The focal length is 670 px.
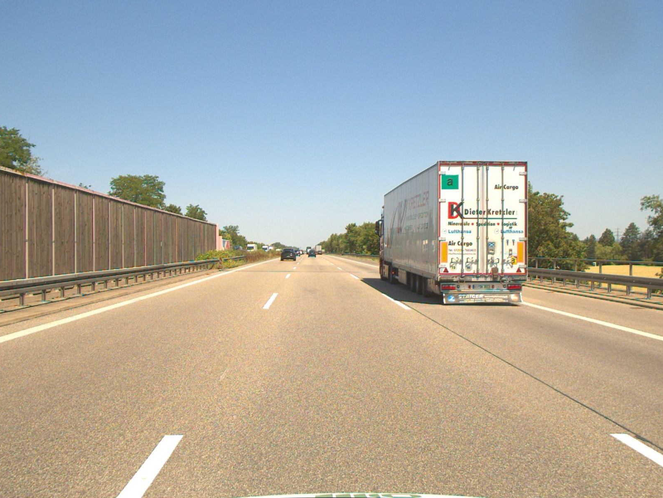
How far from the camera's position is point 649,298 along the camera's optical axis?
1981cm

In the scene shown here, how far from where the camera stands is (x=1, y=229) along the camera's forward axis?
17.4 m

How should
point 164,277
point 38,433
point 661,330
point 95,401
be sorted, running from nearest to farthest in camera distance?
point 38,433 < point 95,401 < point 661,330 < point 164,277

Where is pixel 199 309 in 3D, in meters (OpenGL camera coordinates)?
(-3.34, -1.46, -17.04)

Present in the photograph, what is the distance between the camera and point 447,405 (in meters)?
6.71

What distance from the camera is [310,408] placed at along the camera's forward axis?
6.52 m

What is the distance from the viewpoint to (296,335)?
39.7 ft

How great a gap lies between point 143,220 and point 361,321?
20.6 m

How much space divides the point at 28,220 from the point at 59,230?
2.41 m

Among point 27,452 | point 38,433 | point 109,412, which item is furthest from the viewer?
point 109,412

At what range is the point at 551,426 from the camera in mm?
5895

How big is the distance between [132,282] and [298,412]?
22.7m

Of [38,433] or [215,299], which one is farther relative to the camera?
[215,299]

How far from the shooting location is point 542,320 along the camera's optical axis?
585 inches

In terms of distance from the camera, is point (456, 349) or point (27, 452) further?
point (456, 349)

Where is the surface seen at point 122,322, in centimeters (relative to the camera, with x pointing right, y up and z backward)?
(-435, -146, -1391)

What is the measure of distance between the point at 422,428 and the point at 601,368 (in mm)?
4191

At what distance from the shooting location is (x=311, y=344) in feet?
36.1

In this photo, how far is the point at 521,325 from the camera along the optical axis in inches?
547

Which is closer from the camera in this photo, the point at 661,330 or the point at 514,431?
the point at 514,431

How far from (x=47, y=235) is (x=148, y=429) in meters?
16.5

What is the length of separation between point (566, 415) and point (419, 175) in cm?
1657

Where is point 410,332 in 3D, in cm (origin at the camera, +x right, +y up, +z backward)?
(150, -149, -1266)
